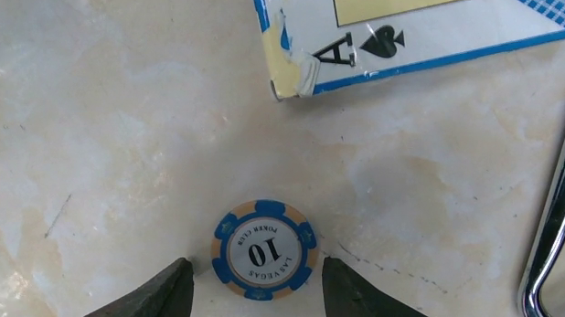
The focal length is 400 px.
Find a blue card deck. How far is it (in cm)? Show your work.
Position in the image: (422, 26)
Opposite edges: (263, 44), (538, 44)
Apparent size = 538 - 263 = 275 px
True size ≈ 8.1 cm
Depth = focal length · true size / apparent size = 400 · 8.1 / 275 = 11.8 cm
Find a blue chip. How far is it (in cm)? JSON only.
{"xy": [263, 249], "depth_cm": 15.0}
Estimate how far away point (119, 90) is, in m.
0.133
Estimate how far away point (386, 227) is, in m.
0.150
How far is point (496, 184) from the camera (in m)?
0.148
